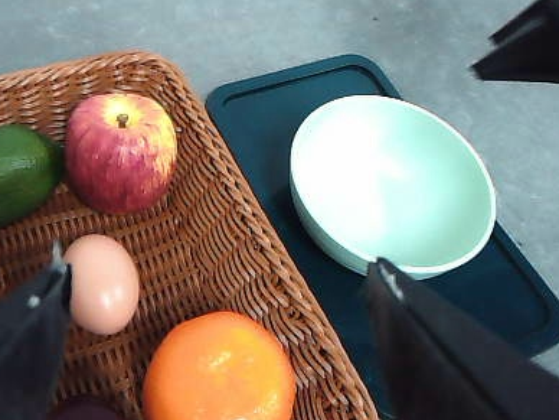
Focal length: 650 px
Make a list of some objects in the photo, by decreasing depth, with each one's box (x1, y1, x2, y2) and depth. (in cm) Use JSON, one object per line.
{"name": "light green bowl", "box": [290, 95, 496, 279], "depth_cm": 49.6}
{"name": "red apple", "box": [65, 92, 177, 214], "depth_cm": 38.5}
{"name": "brown egg", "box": [63, 234, 140, 335], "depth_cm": 36.3}

